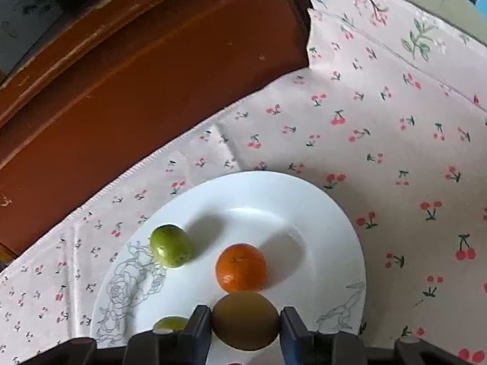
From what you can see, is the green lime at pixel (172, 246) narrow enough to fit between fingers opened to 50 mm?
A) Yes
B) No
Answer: A
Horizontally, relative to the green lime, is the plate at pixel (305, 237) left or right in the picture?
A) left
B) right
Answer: B
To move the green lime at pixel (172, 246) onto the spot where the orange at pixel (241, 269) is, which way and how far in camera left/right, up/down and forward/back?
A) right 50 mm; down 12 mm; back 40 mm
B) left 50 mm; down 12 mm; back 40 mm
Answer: A
